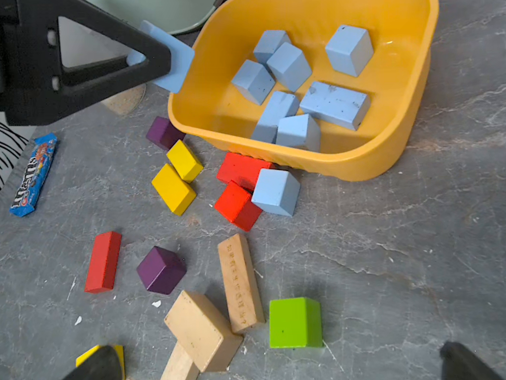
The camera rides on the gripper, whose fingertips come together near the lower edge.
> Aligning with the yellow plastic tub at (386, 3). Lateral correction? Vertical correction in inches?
3.5 right, 3.2 up
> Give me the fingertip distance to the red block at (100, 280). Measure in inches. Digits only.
13.2
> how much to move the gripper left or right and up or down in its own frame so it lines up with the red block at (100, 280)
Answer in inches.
7.7 left, 6.8 down
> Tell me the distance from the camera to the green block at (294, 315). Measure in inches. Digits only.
9.2
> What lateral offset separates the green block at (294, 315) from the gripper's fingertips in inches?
0.4 right
